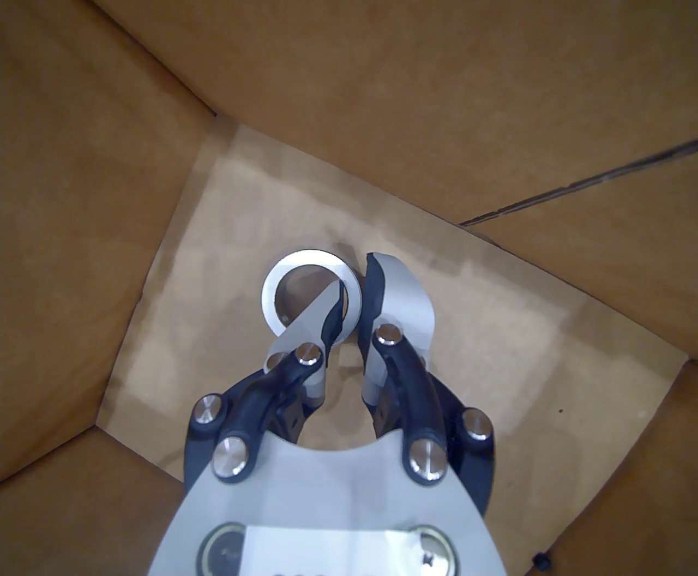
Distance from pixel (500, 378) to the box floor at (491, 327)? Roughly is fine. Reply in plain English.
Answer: 3cm or so.
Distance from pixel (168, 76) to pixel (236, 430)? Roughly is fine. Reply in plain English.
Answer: 14cm or so.
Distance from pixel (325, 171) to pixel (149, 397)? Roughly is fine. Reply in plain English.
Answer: 17cm or so.
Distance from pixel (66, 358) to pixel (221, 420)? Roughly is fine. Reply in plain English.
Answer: 11cm or so.
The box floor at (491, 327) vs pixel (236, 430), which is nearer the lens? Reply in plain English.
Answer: Pixel (236, 430).
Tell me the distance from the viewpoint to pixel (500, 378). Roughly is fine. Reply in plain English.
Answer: About 13cm from the camera.
